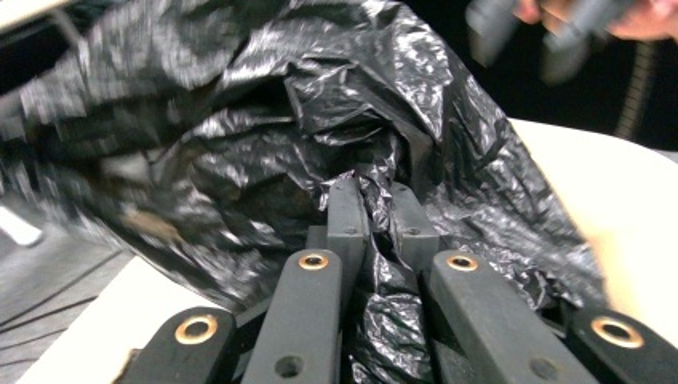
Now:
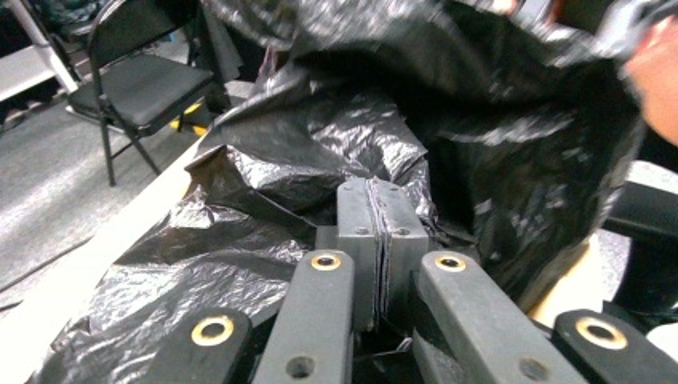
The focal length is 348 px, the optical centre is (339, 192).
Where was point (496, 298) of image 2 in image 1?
on the gripper
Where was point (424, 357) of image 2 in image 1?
on the gripper
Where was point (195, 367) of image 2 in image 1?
on the gripper
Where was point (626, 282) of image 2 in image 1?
out of view
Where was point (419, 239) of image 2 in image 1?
on the gripper
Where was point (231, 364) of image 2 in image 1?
on the gripper
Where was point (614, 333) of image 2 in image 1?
on the gripper
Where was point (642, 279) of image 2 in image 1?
out of view
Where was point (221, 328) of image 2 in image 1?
on the gripper
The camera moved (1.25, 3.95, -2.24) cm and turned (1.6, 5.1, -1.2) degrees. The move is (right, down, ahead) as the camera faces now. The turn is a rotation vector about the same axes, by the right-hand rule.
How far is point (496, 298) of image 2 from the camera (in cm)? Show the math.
Match in image 1: it moves with the camera, so can't triangulate
Depth by eye ≈ 6.2 cm
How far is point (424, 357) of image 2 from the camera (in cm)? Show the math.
Match in image 1: it moves with the camera, so can't triangulate
Depth by eye ≈ 7.2 cm
